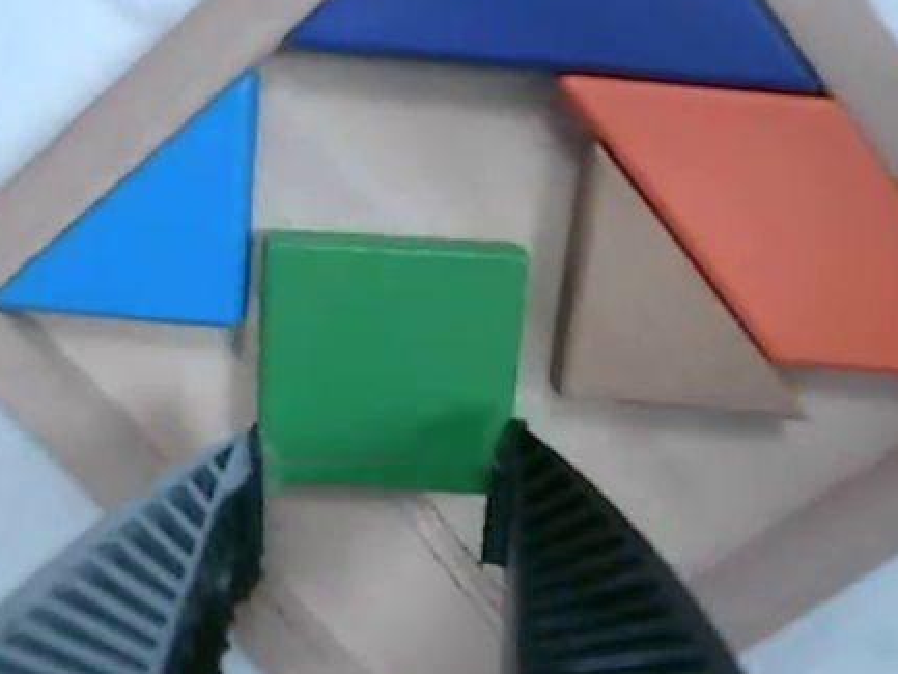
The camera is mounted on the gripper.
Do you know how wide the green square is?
About 3.5 cm
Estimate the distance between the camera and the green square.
About 12.6 cm
